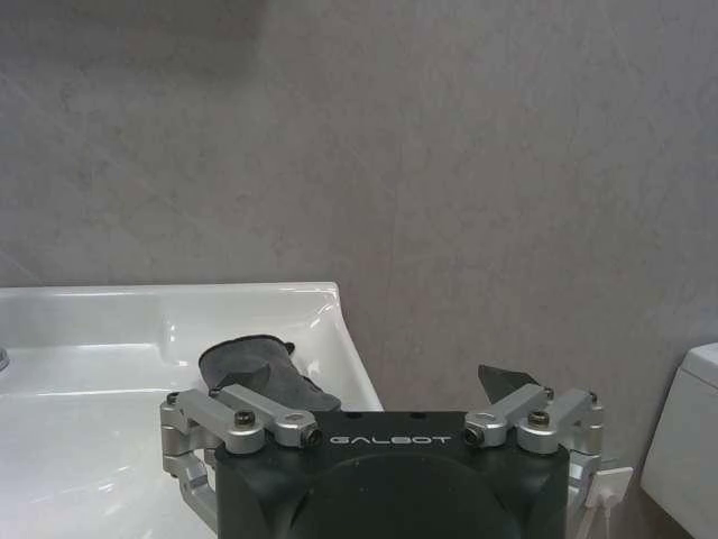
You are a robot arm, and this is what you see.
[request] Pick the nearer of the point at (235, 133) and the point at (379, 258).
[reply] The point at (235, 133).
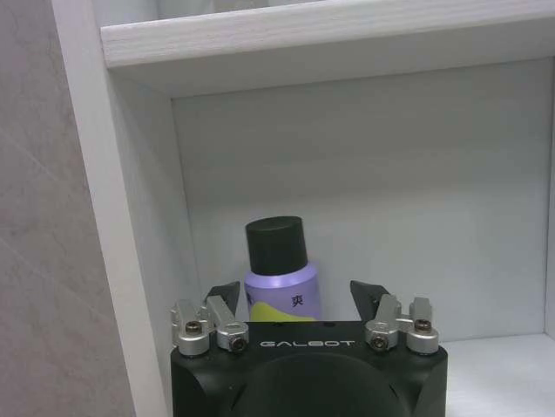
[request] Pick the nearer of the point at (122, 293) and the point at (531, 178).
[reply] The point at (122, 293).
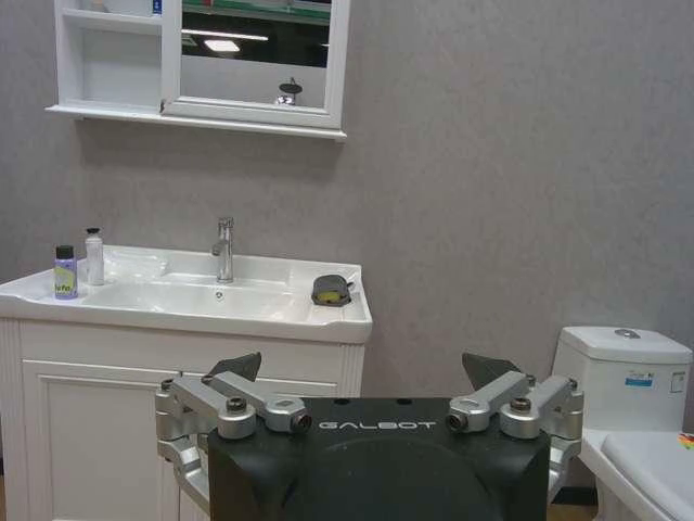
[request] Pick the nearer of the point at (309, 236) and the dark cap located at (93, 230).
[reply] The dark cap located at (93, 230).
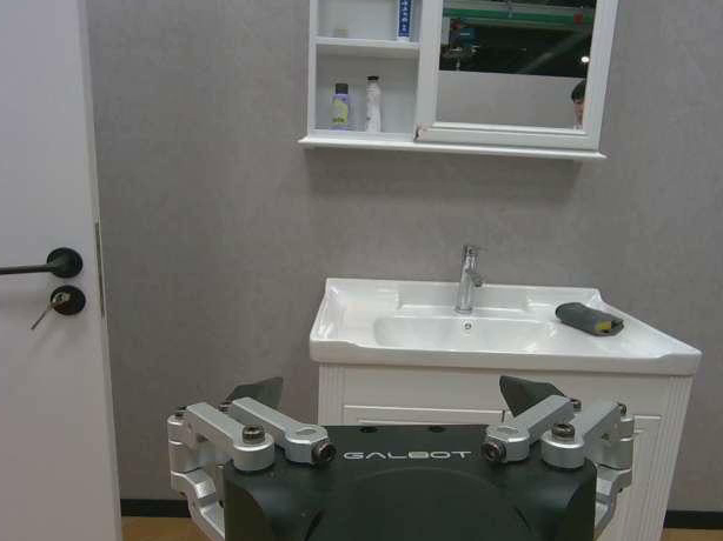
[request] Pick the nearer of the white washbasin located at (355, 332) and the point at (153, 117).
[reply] The white washbasin located at (355, 332).
